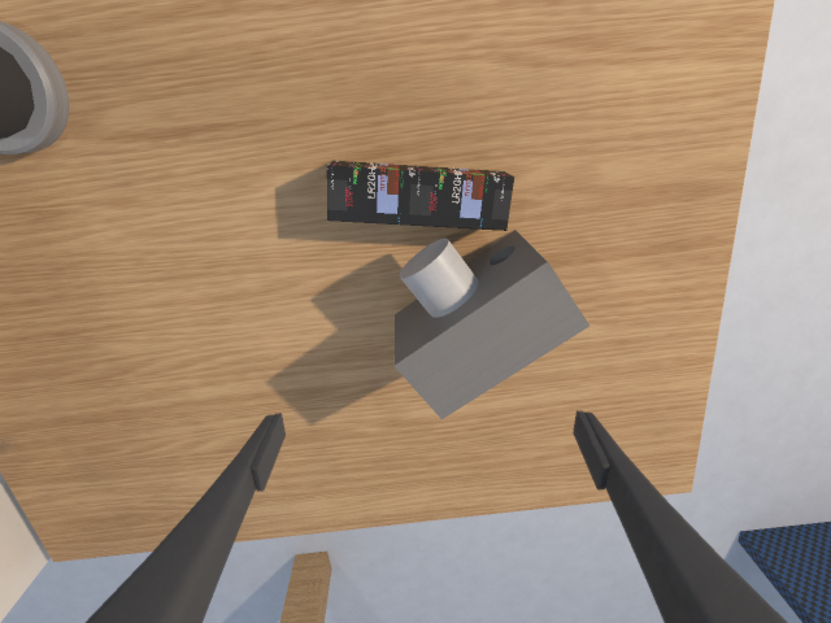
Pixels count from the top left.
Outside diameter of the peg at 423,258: 4.7 centimetres
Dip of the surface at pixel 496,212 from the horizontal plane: 0°
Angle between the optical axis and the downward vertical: 23°
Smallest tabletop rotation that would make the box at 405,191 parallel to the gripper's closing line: 5°
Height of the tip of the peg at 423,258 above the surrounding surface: 4.1 centimetres
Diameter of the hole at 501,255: 2.4 centimetres
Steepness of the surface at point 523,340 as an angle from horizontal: 0°
